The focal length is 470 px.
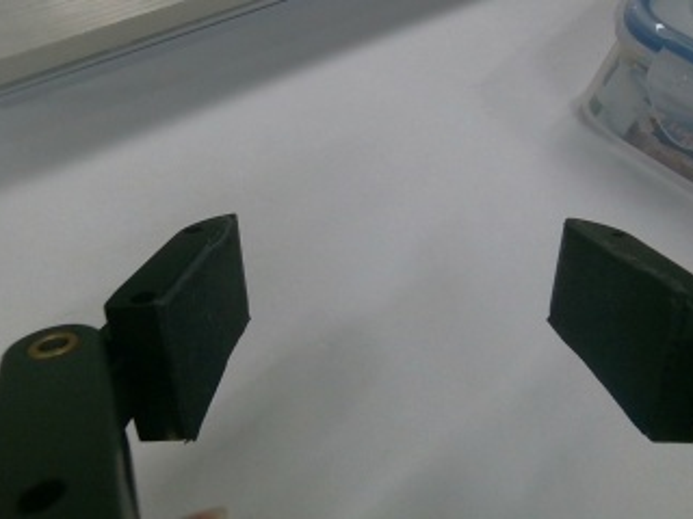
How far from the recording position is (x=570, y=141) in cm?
19.5

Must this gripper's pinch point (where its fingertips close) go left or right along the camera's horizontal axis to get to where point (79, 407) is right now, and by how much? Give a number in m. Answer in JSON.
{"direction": "left", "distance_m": 0.044}

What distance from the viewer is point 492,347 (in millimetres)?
146

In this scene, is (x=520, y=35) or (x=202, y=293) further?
(x=520, y=35)

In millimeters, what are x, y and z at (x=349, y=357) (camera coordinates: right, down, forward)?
(1, 30, 141)

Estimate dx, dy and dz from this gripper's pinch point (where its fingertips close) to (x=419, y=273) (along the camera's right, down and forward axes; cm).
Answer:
(1.5, 0.9, 5.0)

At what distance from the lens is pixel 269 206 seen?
16.6cm

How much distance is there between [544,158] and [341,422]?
0.133 metres

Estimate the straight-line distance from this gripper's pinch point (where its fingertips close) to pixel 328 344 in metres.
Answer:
0.049

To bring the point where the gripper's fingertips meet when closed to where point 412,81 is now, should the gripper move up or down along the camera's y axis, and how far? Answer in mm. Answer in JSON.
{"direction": "up", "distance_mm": 74}

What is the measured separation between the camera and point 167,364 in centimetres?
7.5

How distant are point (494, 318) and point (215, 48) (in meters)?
0.161

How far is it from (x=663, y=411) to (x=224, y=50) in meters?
0.202

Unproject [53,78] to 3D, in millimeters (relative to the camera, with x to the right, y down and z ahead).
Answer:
(-113, -70, 187)

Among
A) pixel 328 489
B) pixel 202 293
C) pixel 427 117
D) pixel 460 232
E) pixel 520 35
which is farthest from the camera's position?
pixel 520 35

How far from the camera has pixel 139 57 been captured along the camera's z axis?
0.648 ft

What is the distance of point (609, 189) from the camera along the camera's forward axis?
18.3cm

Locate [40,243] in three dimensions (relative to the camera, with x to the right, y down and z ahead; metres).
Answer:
(-0.096, -0.005, 0.152)

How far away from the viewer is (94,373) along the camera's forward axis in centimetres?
6.7

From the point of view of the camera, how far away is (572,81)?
21.5 centimetres

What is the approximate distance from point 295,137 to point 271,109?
17mm

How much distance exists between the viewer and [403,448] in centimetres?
12.9

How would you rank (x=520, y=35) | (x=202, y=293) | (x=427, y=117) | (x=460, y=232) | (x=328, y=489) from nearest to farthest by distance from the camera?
(x=202, y=293), (x=328, y=489), (x=460, y=232), (x=427, y=117), (x=520, y=35)

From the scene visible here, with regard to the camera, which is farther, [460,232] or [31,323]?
[460,232]

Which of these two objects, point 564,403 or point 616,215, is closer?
point 564,403

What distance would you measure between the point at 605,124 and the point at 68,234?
8.40 inches

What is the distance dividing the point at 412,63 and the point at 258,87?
0.070 metres
